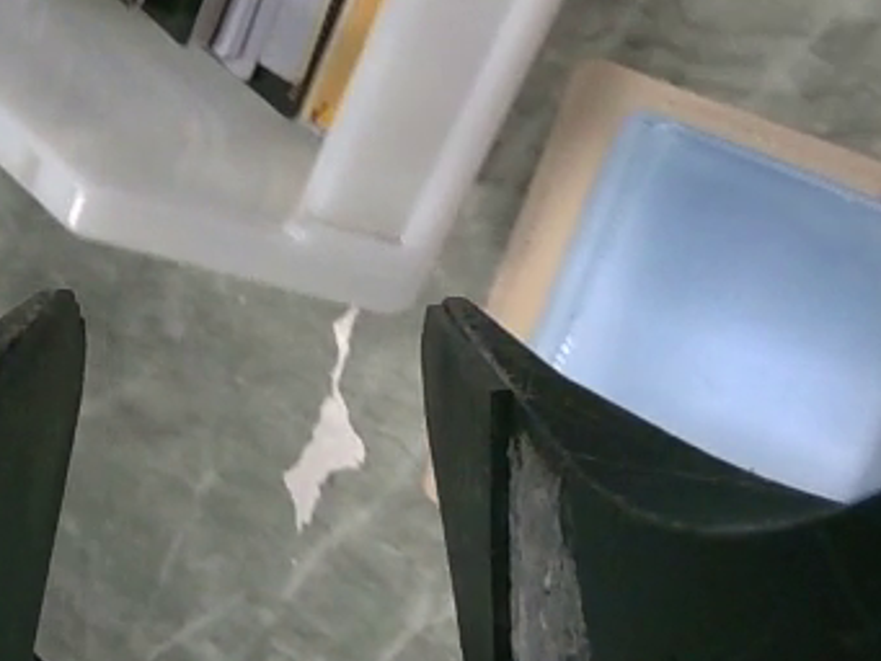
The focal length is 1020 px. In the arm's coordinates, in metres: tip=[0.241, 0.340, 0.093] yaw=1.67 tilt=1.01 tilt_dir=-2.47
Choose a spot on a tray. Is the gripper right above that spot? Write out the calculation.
Tray: at (218, 187)
Going straight down, the gripper lands at: (530, 249)
Error right in the picture: about -0.033 m
Error up in the picture: about 0.014 m
Picture right, in the arm's axes = (cos(yaw), sin(yaw)) = (cos(1.67), sin(1.67)) = (-0.099, 0.995)
Picture up, in the arm's axes = (-sin(yaw), cos(yaw)) = (-0.995, -0.099)
Move = error right * picture right + error up * picture up = -0.033 * (-0.099, 0.995) + 0.014 * (-0.995, -0.099) = (-0.011, -0.034) m
Goal = tip + move = (0.241, 0.340) + (-0.011, -0.034) = (0.230, 0.306) m
Distance to move = sqrt((-0.011)^2 + (-0.034)^2) = 0.036 m
Lined up (within 0.02 m)? 0.036 >= 0.02, so no
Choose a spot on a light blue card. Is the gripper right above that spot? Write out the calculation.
Light blue card: at (786, 293)
Going straight down, the gripper lands at: (530, 249)
Error right in the picture: about 0.052 m
Error up in the picture: about -0.002 m
Picture right, in the arm's axes = (cos(yaw), sin(yaw)) = (cos(1.67), sin(1.67)) = (-0.099, 0.995)
Picture up, in the arm's axes = (-sin(yaw), cos(yaw)) = (-0.995, -0.099)
Move = error right * picture right + error up * picture up = 0.052 * (-0.099, 0.995) + (-0.002) * (-0.995, -0.099) = (-0.003, 0.052) m
Goal = tip + move = (0.241, 0.340) + (-0.003, 0.052) = (0.238, 0.392) m
Distance to move = sqrt((-0.003)^2 + 0.052^2) = 0.052 m
Lined up (within 0.02 m)? 0.052 >= 0.02, so no
